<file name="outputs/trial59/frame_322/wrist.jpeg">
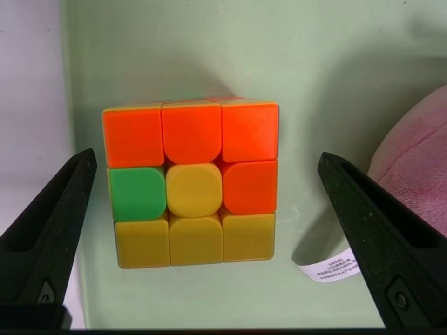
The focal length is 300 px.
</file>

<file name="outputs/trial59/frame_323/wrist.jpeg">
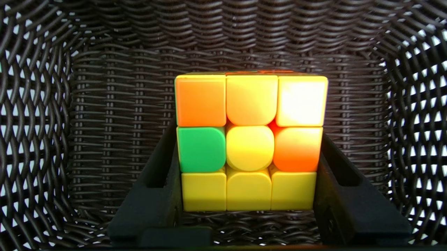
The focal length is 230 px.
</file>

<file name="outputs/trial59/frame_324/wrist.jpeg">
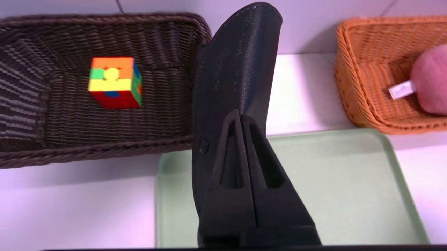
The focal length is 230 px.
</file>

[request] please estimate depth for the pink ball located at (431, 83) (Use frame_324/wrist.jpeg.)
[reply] About 371 millimetres
